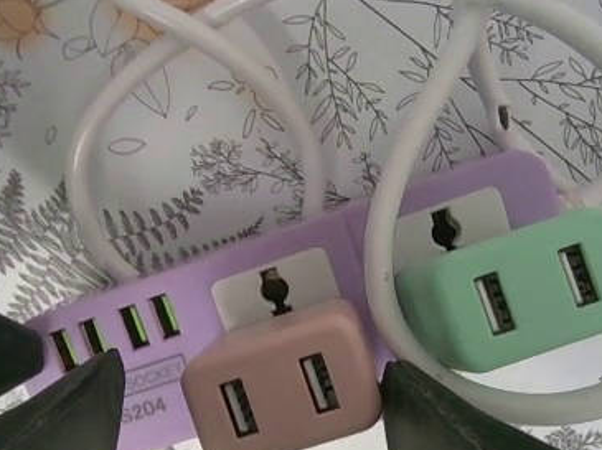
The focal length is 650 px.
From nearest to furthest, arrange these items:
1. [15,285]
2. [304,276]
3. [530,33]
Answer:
[304,276] < [530,33] < [15,285]

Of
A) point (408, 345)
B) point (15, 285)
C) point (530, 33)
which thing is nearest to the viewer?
point (408, 345)

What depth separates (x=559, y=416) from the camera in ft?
0.459

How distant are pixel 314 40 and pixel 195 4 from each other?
39 mm

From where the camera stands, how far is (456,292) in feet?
0.442

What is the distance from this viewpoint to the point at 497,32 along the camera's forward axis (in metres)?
0.205

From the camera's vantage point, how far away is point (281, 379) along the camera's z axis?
0.131 metres

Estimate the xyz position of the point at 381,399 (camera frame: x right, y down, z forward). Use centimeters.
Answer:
(1.8, 3.9, 14.4)

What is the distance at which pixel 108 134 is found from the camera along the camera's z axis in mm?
216

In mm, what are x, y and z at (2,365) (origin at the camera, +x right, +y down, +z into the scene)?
(-78, 36, 161)

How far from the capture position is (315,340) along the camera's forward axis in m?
0.132

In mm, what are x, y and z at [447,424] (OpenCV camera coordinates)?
(23, 31, 100)

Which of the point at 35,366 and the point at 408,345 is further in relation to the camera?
the point at 35,366

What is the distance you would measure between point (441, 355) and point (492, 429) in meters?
0.042

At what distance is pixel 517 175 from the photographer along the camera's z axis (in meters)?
0.166

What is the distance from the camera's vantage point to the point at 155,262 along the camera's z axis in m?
0.223

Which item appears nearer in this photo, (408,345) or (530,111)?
(408,345)

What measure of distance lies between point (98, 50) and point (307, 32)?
0.222 ft

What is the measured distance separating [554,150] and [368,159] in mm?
57

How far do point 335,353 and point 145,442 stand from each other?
3.11 inches

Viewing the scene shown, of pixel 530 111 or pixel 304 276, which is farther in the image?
pixel 530 111

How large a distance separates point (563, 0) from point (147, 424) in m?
0.174

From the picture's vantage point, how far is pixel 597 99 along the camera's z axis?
20.6 cm
